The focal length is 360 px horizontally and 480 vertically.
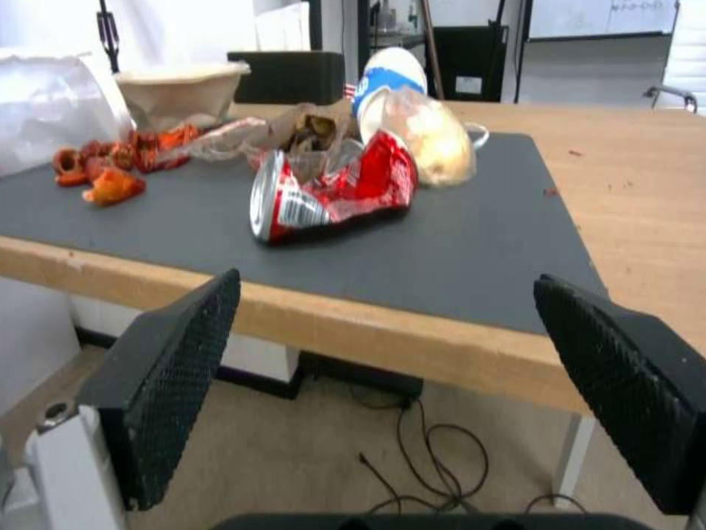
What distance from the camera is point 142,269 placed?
239mm

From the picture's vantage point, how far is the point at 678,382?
7.2 centimetres

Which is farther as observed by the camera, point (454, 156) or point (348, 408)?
point (348, 408)

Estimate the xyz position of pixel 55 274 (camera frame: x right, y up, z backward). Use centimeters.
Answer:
(-21.9, -0.5, -26.4)

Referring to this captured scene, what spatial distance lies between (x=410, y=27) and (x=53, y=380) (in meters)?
2.242

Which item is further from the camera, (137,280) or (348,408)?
(348,408)

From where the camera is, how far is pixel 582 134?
49.1 centimetres

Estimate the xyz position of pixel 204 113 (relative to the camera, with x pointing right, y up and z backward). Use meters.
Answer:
(-0.226, 0.172, -0.545)

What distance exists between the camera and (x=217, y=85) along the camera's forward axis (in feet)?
1.728

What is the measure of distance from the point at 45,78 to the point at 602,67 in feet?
9.517

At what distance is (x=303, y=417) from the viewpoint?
1154 millimetres

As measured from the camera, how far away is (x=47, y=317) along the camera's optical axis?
129.1 centimetres

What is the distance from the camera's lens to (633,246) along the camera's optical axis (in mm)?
234

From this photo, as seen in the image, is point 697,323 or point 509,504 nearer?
point 697,323

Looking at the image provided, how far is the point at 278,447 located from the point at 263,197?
37.22 inches

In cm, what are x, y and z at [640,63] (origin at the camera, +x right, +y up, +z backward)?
(184.5, 97.1, -229.5)

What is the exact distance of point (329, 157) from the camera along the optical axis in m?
0.356

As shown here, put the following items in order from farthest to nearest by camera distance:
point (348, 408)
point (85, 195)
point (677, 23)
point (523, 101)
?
point (523, 101) > point (677, 23) > point (348, 408) > point (85, 195)

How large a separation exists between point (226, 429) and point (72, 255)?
969 mm

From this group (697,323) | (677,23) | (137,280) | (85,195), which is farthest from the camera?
(677,23)

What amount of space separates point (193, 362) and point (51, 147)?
464 mm

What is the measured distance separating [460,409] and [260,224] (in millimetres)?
1065

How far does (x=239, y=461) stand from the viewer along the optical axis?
1040mm
